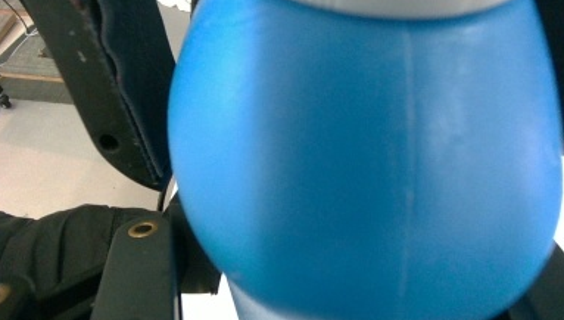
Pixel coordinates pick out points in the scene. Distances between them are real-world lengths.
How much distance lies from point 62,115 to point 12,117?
0.19 m

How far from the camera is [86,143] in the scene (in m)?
1.17

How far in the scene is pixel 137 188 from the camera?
3.522 feet

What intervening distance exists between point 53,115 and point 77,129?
0.13 m

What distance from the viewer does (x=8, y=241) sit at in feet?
1.13

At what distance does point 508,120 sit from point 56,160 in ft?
4.48

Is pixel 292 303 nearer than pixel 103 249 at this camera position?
Yes

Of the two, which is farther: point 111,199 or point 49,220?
point 111,199

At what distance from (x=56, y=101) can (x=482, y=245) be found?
155.9 centimetres

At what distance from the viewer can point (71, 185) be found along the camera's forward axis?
107.8 centimetres

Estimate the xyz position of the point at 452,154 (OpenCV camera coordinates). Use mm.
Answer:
(28, -1, 53)

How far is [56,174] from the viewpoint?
3.600 ft

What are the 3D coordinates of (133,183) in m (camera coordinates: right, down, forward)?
(-0.504, 0.080, 1.083)

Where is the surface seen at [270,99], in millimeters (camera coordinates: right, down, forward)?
(-2, -10, 54)

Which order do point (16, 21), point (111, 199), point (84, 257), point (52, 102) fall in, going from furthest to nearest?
point (16, 21) > point (52, 102) > point (111, 199) > point (84, 257)

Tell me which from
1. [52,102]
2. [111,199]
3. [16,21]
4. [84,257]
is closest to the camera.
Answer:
[84,257]

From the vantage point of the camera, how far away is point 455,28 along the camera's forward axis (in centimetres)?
5.0

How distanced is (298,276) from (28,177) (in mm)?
1350

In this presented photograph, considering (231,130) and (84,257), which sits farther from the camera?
(84,257)

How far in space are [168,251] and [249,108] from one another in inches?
1.67

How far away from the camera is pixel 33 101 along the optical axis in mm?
1280

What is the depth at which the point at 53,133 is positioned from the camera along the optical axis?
1.19m

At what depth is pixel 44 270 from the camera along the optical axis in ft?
1.09
